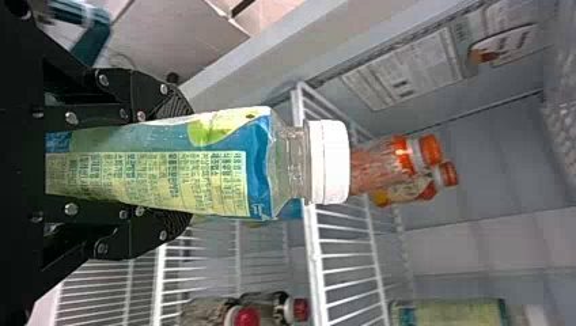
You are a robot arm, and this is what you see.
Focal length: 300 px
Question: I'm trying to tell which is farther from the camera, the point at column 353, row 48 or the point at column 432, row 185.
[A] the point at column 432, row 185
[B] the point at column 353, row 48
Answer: [A] the point at column 432, row 185

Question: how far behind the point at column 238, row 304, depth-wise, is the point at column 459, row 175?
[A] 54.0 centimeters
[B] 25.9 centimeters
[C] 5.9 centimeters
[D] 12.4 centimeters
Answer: [D] 12.4 centimeters

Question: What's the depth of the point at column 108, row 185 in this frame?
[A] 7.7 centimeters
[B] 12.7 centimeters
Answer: [B] 12.7 centimeters

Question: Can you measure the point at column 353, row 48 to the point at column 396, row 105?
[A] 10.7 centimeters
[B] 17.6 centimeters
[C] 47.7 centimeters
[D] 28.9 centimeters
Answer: [B] 17.6 centimeters

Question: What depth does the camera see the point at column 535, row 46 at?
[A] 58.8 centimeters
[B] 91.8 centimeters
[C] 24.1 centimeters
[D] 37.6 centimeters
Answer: [D] 37.6 centimeters

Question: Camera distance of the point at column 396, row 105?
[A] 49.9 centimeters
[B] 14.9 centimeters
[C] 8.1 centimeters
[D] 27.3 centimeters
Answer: [A] 49.9 centimeters

